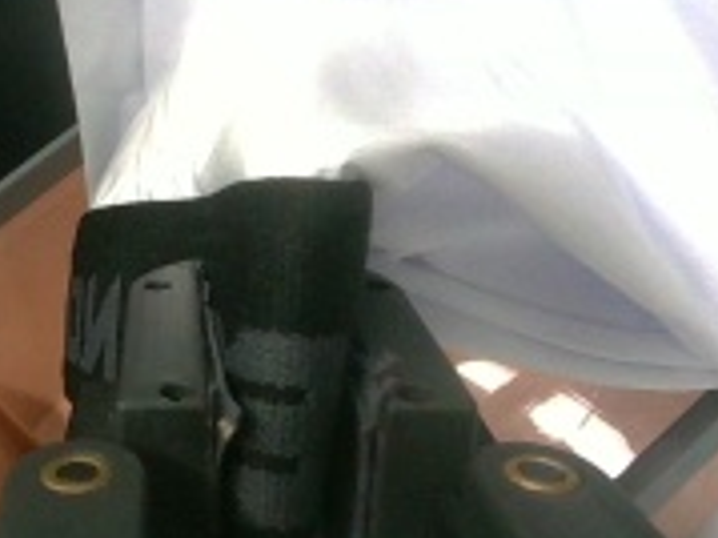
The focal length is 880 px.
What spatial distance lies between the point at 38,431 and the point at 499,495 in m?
0.262

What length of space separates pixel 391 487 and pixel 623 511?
19mm

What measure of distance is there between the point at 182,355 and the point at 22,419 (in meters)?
0.236

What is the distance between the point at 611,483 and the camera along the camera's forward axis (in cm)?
7.6

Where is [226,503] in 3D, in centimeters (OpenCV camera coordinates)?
(-1.3, 2.3, 8.4)

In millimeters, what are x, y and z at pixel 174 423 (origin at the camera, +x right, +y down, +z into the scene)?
(-16, 14, 76)

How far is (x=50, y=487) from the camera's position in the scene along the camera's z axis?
6.6cm

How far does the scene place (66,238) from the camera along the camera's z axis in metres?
0.281

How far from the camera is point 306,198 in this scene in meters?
0.085

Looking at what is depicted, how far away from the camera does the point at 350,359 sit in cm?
8.9

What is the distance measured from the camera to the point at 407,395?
0.267 feet

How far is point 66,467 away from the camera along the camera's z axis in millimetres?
70

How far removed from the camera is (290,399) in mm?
84

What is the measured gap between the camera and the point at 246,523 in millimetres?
83

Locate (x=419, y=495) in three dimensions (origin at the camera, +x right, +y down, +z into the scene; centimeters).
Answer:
(0.5, 2.0, 8.0)
